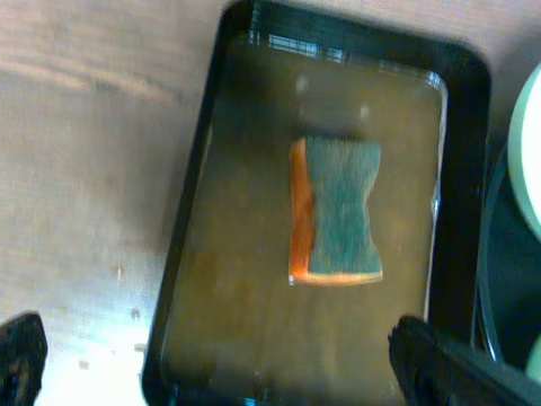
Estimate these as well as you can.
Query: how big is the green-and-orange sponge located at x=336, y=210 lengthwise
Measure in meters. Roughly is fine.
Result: 0.09 m
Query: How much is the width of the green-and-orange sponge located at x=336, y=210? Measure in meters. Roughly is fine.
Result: 0.05 m
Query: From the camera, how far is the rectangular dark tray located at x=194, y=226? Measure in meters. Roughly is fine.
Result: 0.25 m
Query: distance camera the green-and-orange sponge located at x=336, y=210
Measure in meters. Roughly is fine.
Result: 0.23 m
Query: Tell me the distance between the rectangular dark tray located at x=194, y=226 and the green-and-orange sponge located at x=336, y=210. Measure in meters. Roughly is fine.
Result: 0.09 m
